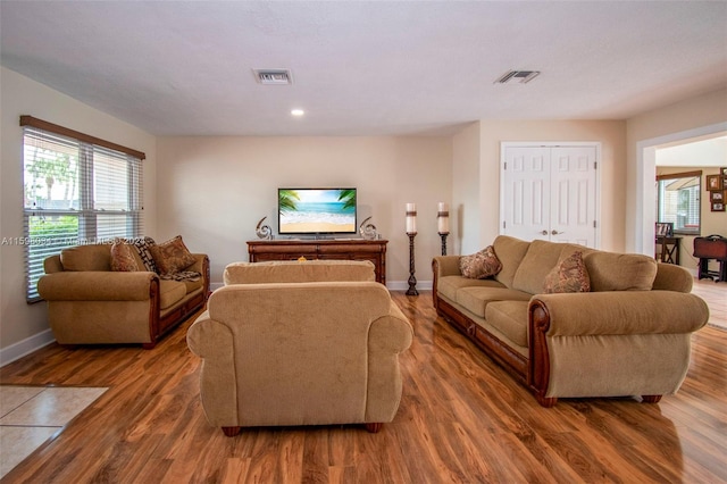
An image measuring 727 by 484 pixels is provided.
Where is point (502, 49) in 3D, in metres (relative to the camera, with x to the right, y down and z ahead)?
(1.03, -1.43, 2.86)

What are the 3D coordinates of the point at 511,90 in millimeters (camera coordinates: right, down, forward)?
(1461, -1495, 3791)

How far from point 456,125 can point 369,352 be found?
4160mm

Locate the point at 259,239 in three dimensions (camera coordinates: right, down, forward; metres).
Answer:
(-1.57, -0.04, 5.81)

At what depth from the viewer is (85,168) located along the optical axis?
4.16 meters

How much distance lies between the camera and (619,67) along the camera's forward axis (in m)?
3.27

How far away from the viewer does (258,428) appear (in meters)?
2.09

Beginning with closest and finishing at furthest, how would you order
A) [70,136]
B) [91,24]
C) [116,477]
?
[116,477] → [91,24] → [70,136]

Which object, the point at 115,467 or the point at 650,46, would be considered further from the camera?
the point at 650,46

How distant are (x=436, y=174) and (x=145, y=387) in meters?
4.78

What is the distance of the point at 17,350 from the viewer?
3227 mm

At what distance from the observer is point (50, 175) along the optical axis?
3660mm

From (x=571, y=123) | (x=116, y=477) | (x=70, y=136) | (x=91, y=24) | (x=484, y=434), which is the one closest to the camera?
(x=116, y=477)

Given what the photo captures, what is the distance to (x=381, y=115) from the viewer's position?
468 centimetres

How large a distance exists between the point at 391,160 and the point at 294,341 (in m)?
4.50

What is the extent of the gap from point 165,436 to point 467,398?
1756 millimetres

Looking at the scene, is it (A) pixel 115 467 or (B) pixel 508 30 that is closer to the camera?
(A) pixel 115 467

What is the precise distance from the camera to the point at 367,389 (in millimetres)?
1976

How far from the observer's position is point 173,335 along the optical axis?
3789mm

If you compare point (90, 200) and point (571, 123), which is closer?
point (90, 200)

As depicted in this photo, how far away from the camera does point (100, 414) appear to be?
2.25 metres

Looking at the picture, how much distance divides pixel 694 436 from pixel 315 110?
4190 mm

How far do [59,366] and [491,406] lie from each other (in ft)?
10.6
